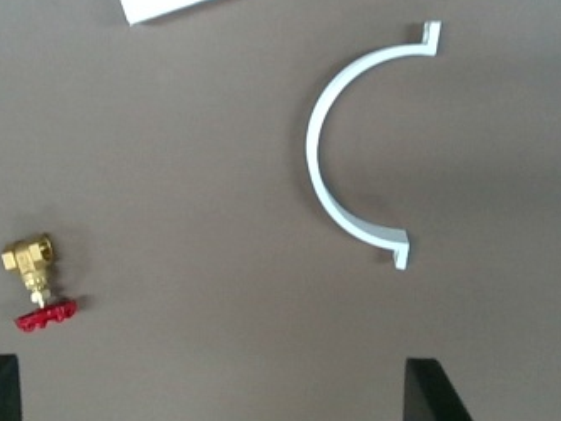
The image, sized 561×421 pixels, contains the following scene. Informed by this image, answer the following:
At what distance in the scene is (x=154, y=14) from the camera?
1.529 feet

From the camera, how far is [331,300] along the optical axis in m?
0.581

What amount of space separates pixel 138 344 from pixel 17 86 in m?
0.247

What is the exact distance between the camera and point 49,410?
608mm

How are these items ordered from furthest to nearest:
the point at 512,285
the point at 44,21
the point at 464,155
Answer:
the point at 512,285, the point at 464,155, the point at 44,21

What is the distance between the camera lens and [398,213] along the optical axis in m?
0.557

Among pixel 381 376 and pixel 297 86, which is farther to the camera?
pixel 381 376

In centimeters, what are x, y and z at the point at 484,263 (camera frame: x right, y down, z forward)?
(17.4, 4.4, 57.4)

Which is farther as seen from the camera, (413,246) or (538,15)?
(413,246)

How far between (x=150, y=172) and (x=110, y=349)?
169mm

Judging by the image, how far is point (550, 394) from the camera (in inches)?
24.23

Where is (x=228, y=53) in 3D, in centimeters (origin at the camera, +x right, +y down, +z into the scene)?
(-4.2, -12.6, 51.3)

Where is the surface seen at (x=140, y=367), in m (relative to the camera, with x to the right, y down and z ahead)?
(-0.126, 0.140, 0.597)

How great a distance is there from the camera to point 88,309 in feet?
1.896

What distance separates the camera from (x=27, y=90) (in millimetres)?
517

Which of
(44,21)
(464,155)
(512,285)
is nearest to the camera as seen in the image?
(44,21)

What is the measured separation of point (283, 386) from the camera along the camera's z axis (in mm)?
606

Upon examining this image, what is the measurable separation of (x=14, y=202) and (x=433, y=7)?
38.1 cm

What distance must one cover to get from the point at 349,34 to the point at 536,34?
0.149 meters

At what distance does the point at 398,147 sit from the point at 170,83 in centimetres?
19.3

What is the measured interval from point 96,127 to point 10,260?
0.133 m

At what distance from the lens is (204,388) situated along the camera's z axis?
0.605 meters

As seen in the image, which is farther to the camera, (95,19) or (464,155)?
(464,155)
